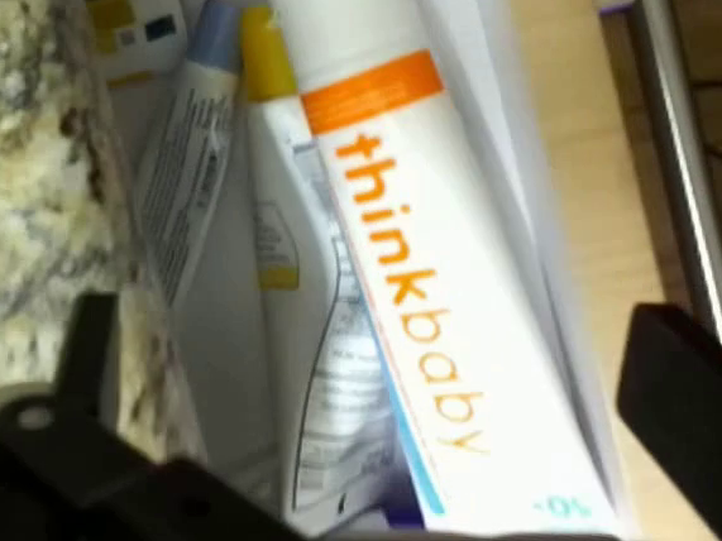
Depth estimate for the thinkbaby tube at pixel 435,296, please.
That's 9.7 inches.
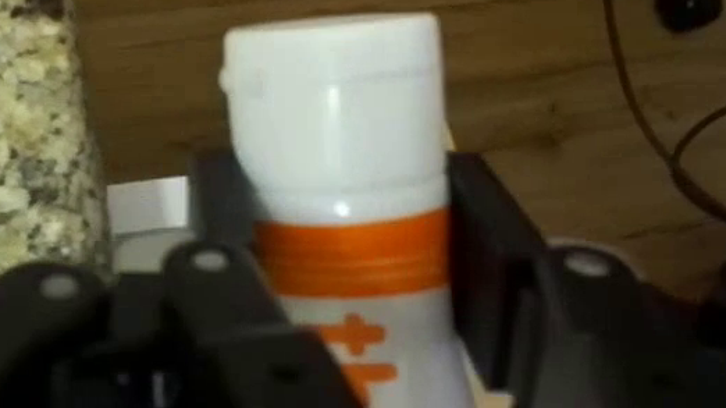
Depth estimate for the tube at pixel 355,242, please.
That's 6.1 inches.
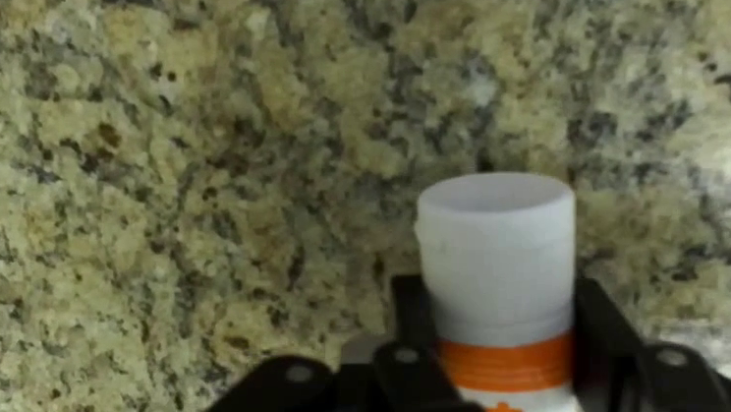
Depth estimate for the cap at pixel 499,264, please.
That's 5.7 inches.
